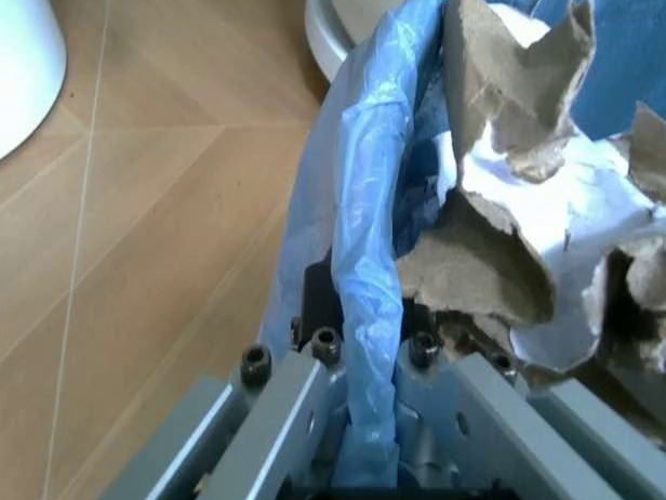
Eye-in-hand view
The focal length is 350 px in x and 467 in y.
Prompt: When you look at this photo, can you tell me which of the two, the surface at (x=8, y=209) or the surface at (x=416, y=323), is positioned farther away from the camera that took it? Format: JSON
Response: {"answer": "surface at (x=8, y=209)"}

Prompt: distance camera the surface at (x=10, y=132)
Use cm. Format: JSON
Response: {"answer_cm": 46.9}

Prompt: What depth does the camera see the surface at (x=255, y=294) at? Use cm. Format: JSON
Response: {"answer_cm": 47.6}

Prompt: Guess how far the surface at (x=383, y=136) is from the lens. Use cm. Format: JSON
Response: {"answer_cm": 9.8}

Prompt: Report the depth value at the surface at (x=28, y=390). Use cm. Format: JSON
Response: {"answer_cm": 39.1}

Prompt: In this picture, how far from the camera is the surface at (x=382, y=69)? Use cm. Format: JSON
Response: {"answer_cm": 10.2}

